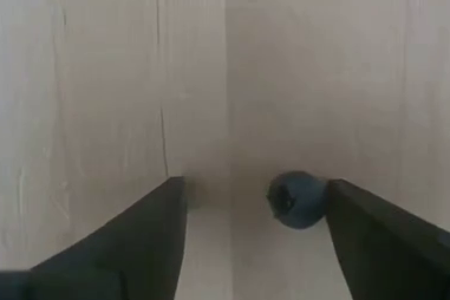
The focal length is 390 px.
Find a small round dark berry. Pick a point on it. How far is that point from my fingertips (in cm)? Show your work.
Where the fingertips would meet: pixel (258, 208), depth ≈ 10.9 cm
Small round dark berry: pixel (295, 200), depth ≈ 9.3 cm
Ahead = object depth − fingertip depth = 9.3 − 10.9 = -1.6 cm
Right of the fingertips ≈ 0.8 cm
Down from the fingertips ≈ -0.5 cm
Total distance = √(ahead² + right² + down²) = √((-1.6)² + 0.8² + (-0.5)²) = 1.9 cm
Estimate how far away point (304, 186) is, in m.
0.09
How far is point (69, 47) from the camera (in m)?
0.09
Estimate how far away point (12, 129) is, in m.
0.09
